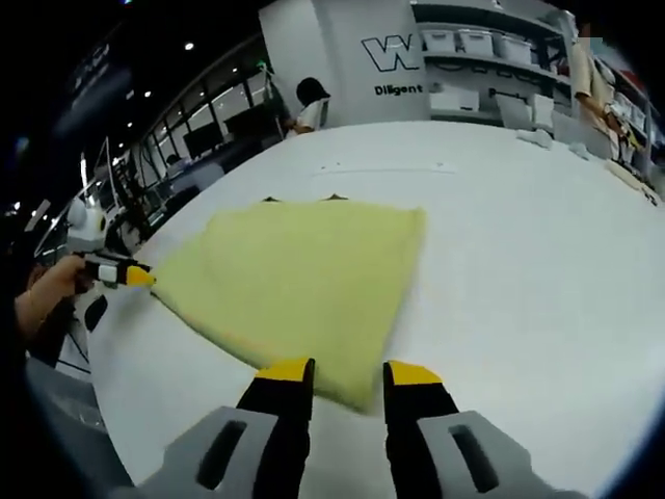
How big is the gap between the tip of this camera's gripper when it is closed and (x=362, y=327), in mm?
15

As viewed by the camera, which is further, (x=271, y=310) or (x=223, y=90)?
(x=223, y=90)

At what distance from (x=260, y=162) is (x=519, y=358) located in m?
0.80

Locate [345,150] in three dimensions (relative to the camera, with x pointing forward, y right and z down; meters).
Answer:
(0.515, 0.004, -0.284)

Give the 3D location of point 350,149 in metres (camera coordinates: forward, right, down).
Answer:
(0.517, 0.018, -0.289)

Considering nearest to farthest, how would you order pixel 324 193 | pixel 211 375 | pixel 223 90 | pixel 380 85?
pixel 211 375 → pixel 324 193 → pixel 380 85 → pixel 223 90

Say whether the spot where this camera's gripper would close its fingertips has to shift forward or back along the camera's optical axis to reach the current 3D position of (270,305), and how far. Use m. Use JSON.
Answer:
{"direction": "forward", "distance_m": 0.036}

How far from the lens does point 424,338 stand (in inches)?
5.25

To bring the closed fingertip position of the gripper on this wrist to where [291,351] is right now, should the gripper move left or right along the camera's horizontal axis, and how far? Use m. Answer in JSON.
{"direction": "left", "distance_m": 0.046}

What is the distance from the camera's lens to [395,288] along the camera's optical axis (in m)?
0.16

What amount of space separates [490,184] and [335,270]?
0.28 m

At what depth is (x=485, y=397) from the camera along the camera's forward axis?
0.09 meters

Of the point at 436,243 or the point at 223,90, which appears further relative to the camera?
the point at 223,90

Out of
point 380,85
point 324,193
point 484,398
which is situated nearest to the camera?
point 484,398

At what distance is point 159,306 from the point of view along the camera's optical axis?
8.47 inches

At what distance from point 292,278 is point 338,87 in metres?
2.62

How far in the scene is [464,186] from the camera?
27.1 cm

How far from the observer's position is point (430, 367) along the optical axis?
11.7 centimetres

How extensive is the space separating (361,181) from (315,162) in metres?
0.20

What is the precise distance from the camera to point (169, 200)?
195.1cm

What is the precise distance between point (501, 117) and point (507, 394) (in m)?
2.08

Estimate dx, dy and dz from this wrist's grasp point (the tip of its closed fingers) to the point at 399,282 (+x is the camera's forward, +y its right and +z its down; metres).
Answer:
(0.034, 0.031, -0.039)

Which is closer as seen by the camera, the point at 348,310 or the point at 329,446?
the point at 329,446

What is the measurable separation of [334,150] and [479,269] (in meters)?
0.50

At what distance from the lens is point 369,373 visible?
0.377 feet

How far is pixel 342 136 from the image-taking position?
0.68 meters

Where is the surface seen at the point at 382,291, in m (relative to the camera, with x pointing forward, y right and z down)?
(0.155, 0.028, 0.022)
